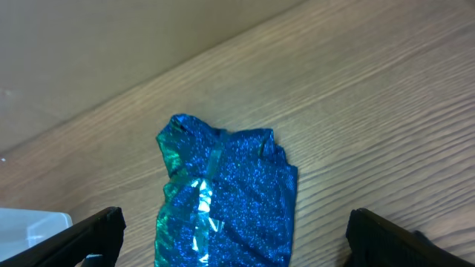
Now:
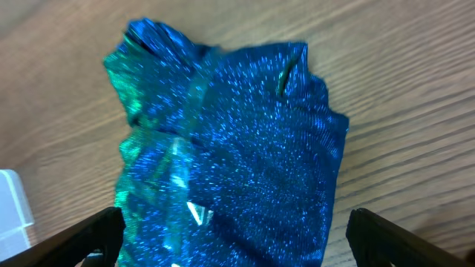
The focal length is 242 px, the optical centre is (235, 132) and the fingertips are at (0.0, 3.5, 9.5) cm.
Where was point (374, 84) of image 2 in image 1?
[312, 150]
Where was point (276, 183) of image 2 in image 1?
[260, 204]
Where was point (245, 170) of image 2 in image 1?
[242, 196]
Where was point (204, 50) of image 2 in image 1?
[218, 132]
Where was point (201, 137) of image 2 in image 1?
[218, 178]
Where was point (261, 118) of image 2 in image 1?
[251, 167]
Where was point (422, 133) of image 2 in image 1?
[340, 177]
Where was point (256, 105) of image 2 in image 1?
[248, 160]
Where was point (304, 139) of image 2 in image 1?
[274, 178]
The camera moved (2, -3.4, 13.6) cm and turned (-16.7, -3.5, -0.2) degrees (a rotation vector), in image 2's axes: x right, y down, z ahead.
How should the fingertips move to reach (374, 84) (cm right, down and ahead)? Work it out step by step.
Match in image 1: (312, 150)
Lens distortion: small
Without the rotation = (312, 150) rotated by (16.7, 3.5, 0.2) degrees = (331, 78)
Parallax in x = 331 - 374 = -43 px
Pixels from centre = 331 - 235 = 96 px
Depth = (focal length · move right - pixels from centre · move ahead) / parallax = (242 · 2 - 96 · 13.6) / (-43) = (484 - 1305.6) / (-43) = -821.6 / (-43) = 19.1 cm
Right of the camera ≈ 11.1 cm
Down from the camera ≈ -3.9 cm
From the fingertips = (right, down, depth) - fingertips = (11.1, -3.9, 19.1) - (0.0, 3.5, 9.5) = (11.1, -7.4, 9.6) cm
If I closed now, would that point be between the fingertips? no
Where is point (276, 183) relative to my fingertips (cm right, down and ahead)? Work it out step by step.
Match in image 1: (260, 204)
Lens distortion: small
Without the rotation = (260, 204) rotated by (16.7, 3.5, 0.2) degrees = (274, 132)
Parallax in y = 132 - 183 = -51 px
Pixels from centre = 132 - 132 = 0 px
Depth = (focal length · move down - pixels from centre · move ahead) / parallax = (242 · (-3.4) - 0 · 13.6) / (-51) = (-822.8 - 0) / (-51) = -822.8 / (-51) = 16.1 cm
Right of the camera = (x - centre x) · depth / focal length = (276 - 235) · 16.1 / 242 = 2.7 cm
Down from the camera = (y - centre y) · depth / focal length = (183 - 132) · 16.1 / 242 = 3.4 cm
From the fingertips = (right, down, depth) - fingertips = (2.7, 3.4, 16.1) - (0.0, 3.5, 9.5) = (2.7, -0.1, 6.6) cm
If I closed now, would that point be between the fingertips? no
